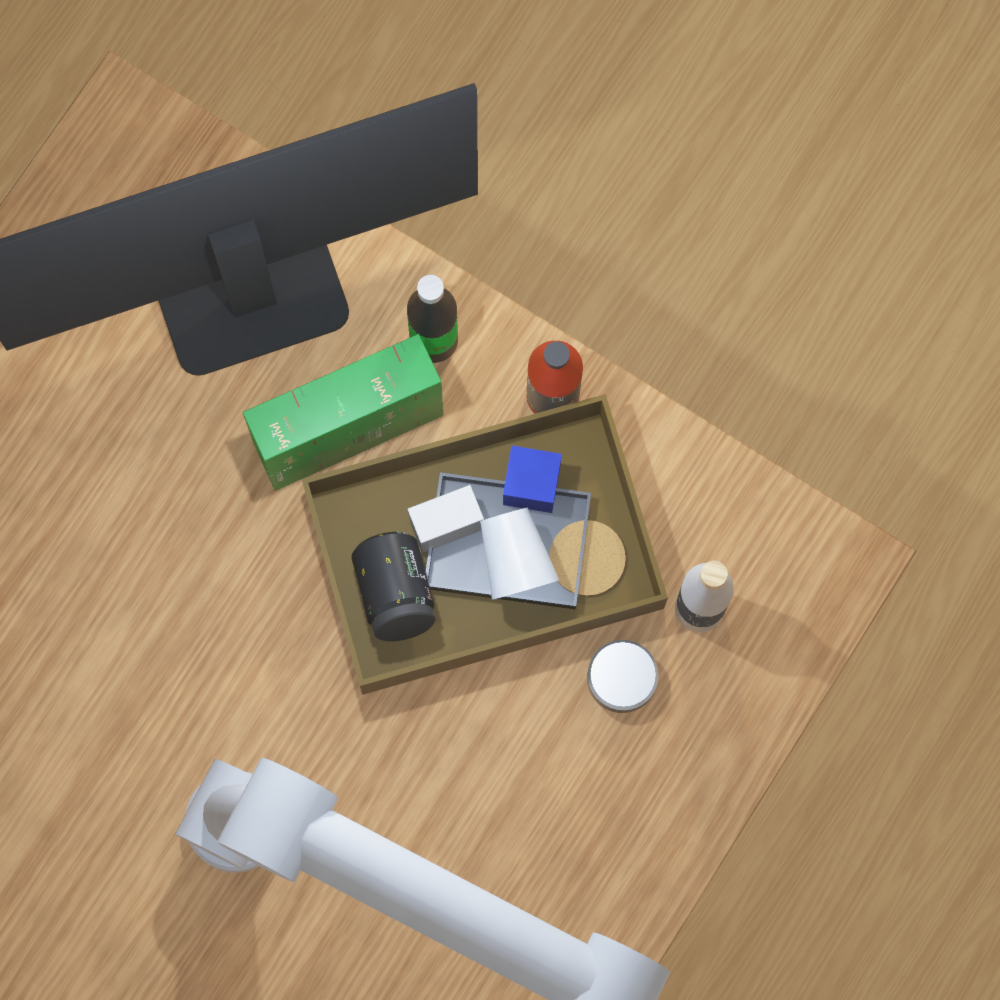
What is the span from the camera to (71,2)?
15.075 feet

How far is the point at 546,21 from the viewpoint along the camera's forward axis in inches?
180.78

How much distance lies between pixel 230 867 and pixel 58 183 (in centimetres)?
88.7

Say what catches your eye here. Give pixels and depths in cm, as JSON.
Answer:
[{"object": "jar", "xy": [394, 586], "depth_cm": 338.7}, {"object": "cube", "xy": [531, 479], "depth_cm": 344.7}]

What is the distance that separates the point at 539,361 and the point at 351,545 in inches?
13.25

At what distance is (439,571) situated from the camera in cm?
348.5

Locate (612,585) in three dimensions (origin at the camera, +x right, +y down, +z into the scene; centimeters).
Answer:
(13.6, 10.4, 347.9)

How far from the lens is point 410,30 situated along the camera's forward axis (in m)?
4.59

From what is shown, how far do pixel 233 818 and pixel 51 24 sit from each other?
6.645 ft

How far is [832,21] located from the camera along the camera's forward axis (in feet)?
15.07

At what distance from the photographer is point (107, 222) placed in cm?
313.6

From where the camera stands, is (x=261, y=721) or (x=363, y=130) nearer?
(x=363, y=130)

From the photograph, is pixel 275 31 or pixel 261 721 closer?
pixel 261 721

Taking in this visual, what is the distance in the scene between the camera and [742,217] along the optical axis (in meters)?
4.53

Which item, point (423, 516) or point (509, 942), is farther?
point (423, 516)

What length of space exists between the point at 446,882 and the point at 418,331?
75.8 centimetres

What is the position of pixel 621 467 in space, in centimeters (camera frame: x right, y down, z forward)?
(14.6, -3.9, 345.3)

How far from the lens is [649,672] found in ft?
11.26
